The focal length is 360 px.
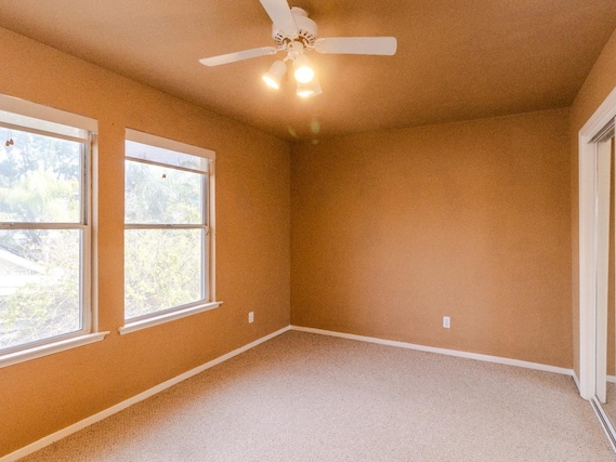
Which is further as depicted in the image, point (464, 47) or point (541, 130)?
point (541, 130)

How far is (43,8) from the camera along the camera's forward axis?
6.27 feet

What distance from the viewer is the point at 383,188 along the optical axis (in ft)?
13.6

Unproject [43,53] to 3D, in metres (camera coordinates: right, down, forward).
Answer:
(-1.63, -1.10, 2.30)

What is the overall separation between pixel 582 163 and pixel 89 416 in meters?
4.03

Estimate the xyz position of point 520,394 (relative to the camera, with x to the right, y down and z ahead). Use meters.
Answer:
(1.72, 1.32, 2.90)

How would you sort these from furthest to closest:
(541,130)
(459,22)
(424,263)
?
(424,263) > (541,130) > (459,22)

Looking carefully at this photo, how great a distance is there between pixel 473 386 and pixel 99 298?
303cm

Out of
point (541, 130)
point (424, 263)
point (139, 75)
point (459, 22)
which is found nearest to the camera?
point (459, 22)

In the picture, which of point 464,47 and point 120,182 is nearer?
point 464,47

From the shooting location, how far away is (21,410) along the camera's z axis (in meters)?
2.19

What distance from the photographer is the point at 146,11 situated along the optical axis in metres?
1.91

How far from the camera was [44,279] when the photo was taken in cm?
239

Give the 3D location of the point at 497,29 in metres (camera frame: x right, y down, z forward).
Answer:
(1.07, -1.14, 2.02)

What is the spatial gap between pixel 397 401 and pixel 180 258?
87.3 inches

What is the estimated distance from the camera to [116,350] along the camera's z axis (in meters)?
2.72

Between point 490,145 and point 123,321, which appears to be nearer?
point 123,321

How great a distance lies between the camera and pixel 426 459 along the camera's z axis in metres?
2.12

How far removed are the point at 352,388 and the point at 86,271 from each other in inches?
87.6

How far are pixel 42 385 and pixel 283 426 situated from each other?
5.00 ft

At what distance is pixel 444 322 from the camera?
12.6 feet

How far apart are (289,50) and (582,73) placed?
2188 millimetres

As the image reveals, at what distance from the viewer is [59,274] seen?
2455 millimetres
